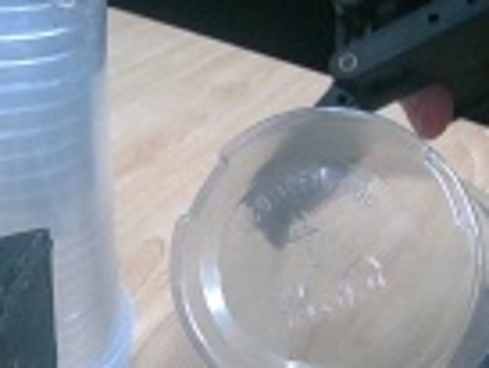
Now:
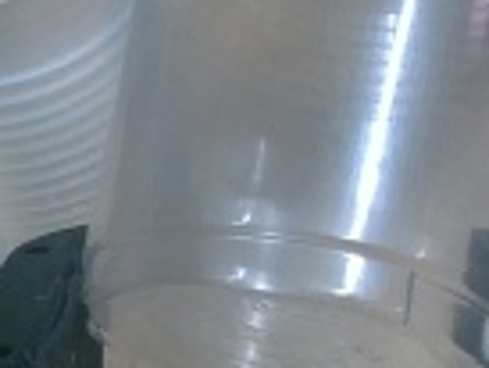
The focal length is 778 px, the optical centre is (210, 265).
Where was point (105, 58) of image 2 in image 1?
out of view
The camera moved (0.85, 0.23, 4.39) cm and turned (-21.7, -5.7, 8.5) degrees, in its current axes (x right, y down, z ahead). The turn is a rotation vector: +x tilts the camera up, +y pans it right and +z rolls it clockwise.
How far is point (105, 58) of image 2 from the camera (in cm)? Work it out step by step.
In image 1: out of view, so can't triangulate
Estimated depth ≈ 16.0 cm
